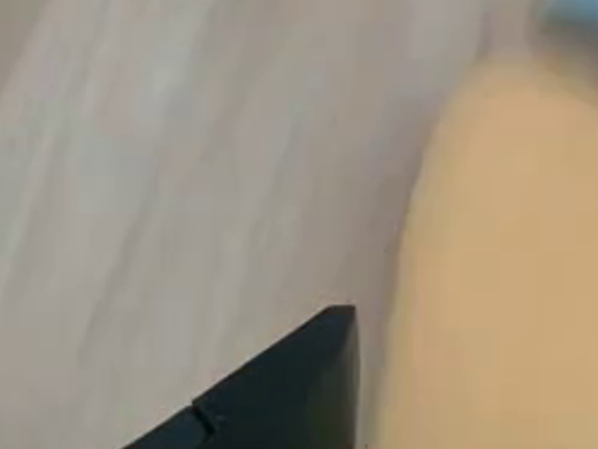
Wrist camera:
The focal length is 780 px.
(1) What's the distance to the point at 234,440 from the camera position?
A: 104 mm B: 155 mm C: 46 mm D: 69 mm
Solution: D
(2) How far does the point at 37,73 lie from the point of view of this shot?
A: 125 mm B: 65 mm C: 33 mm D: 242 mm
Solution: D
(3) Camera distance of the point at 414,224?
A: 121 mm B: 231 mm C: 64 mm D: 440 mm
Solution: B
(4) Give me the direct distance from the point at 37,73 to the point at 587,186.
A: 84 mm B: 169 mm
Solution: B
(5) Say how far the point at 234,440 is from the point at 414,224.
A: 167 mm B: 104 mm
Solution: A
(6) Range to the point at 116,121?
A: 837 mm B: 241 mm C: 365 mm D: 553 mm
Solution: B
